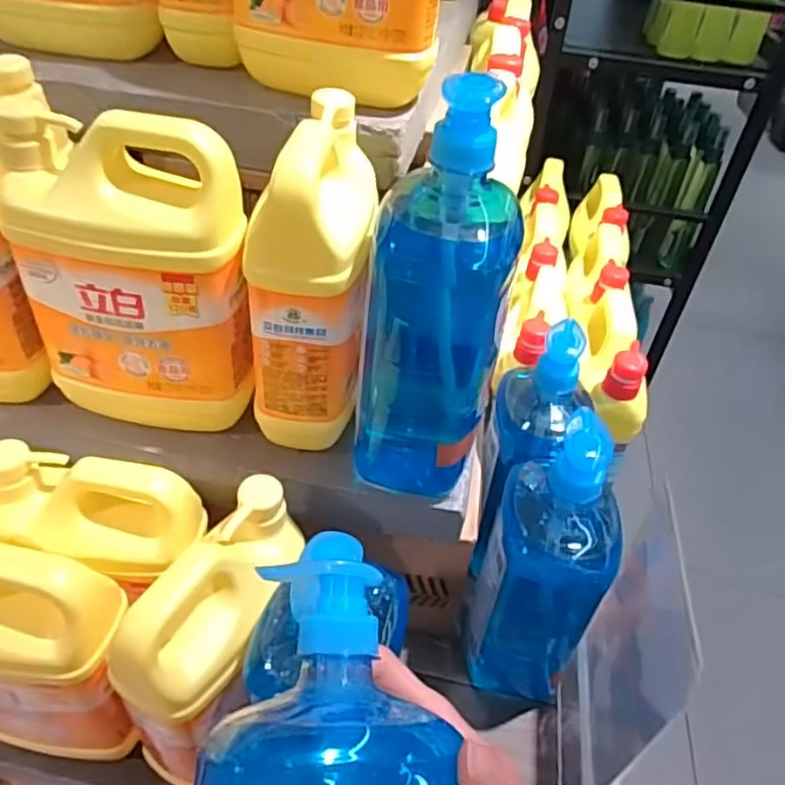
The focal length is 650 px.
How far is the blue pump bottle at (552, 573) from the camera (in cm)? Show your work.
Edges: (593, 411), (506, 695)
Real size ≈ 23.4 cm
Size in pixels = √((593 - 506)² + (695 - 411)²) = 297 px
Distance = focal length · real size / size in pixels = 650 · 23.4 / 297 = 51.2 cm
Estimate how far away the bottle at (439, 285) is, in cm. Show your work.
Edges: (485, 74), (391, 490)
Real size ≈ 27.1 cm
Size in pixels = √((485 - 391)² + (490 - 74)²) = 426 px
Distance = focal length · real size / size in pixels = 650 · 27.1 / 426 = 41.3 cm
